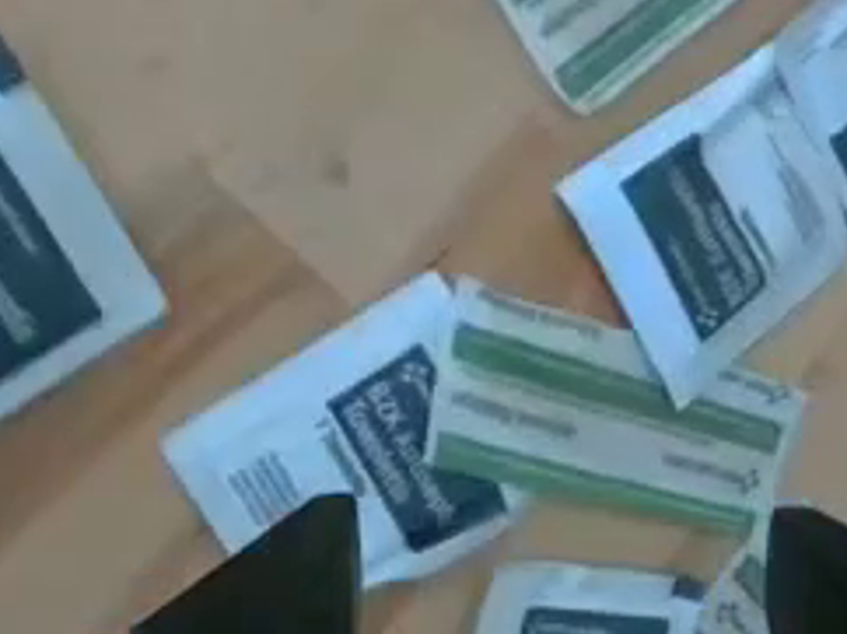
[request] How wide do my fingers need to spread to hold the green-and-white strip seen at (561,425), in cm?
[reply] Best guess: 3.2 cm.
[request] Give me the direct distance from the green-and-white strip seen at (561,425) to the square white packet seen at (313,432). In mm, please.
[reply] Roughly 49 mm.
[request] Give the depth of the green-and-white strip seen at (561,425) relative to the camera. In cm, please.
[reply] Roughly 21.7 cm from the viewpoint.
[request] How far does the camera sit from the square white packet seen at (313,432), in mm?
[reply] Depth: 195 mm.
